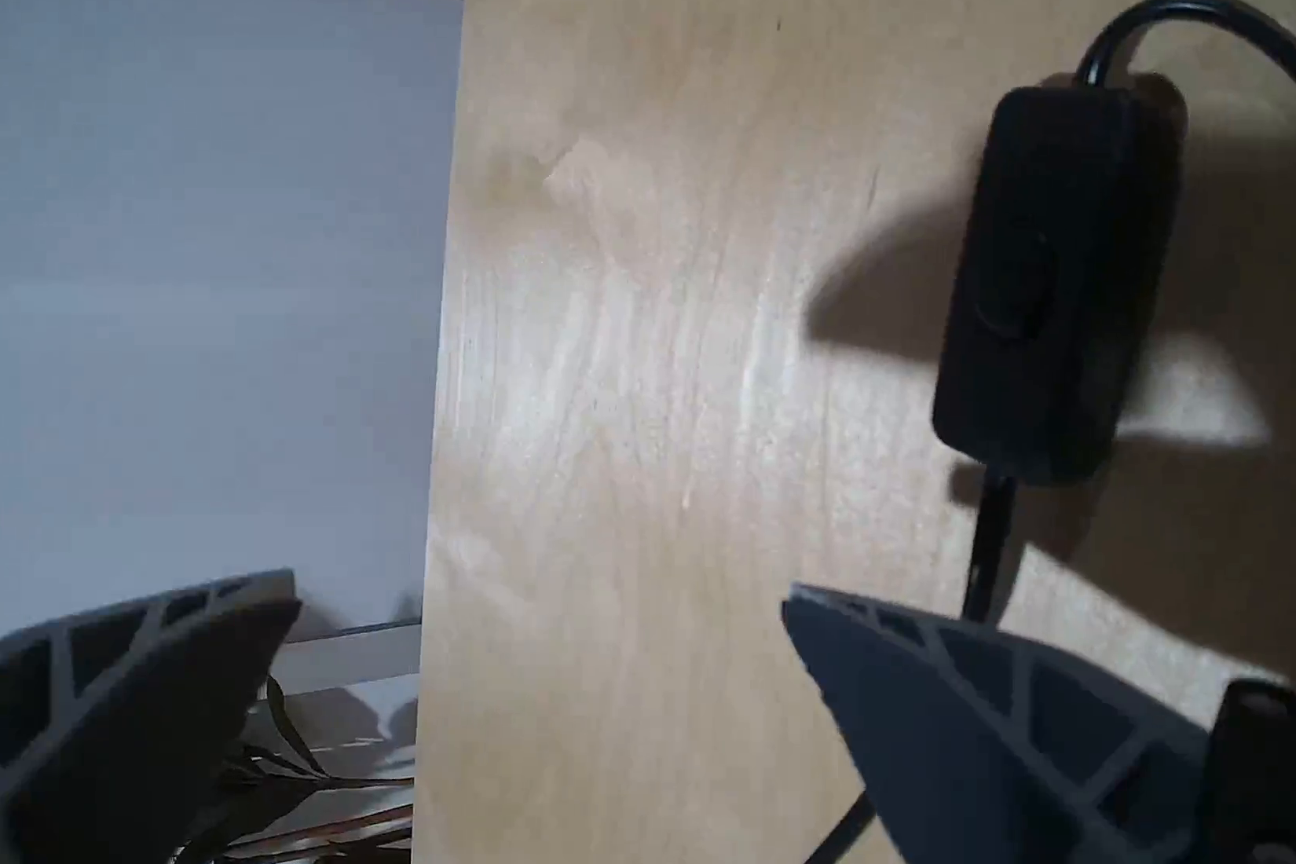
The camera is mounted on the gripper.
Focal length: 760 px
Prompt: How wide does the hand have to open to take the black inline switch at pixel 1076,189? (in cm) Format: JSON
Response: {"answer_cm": 2.9}

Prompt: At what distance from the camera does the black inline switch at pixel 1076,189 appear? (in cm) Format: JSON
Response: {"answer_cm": 9.9}

